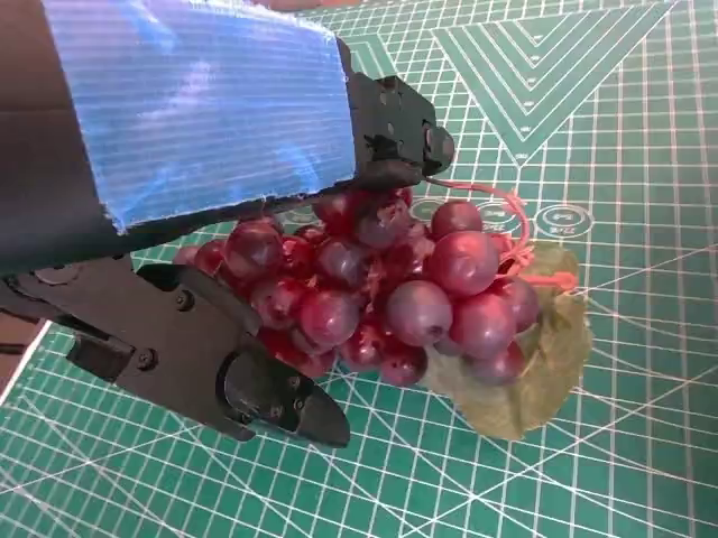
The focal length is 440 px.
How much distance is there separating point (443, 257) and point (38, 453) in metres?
0.196

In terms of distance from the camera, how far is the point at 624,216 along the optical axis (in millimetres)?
168

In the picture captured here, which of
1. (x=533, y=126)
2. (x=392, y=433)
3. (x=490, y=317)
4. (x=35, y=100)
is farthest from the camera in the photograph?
(x=533, y=126)

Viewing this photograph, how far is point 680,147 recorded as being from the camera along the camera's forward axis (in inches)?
6.91

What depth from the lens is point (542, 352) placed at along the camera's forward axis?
138mm

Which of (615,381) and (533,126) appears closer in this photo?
(615,381)

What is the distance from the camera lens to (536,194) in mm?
184

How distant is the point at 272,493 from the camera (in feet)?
0.506

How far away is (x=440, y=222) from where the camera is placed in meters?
0.151

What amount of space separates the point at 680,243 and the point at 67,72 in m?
0.184

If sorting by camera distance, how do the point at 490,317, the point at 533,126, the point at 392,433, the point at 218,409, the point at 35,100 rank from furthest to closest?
1. the point at 533,126
2. the point at 392,433
3. the point at 490,317
4. the point at 218,409
5. the point at 35,100

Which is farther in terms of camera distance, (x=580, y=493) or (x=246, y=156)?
(x=580, y=493)

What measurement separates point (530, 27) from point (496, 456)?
22.2 centimetres

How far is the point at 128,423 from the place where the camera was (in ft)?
0.610

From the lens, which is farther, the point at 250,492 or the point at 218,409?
the point at 250,492

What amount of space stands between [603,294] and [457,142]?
0.097m

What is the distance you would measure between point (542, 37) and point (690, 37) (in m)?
0.065

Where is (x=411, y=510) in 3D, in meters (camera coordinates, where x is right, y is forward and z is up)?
(0.017, 0.139, -0.076)

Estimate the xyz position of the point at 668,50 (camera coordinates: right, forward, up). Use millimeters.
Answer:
(144, 202, 102)

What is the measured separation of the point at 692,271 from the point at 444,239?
0.306ft

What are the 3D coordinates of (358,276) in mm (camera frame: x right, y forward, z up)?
(0, 135, -1)

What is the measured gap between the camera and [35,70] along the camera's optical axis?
0.152 feet

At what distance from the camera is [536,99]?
0.210m
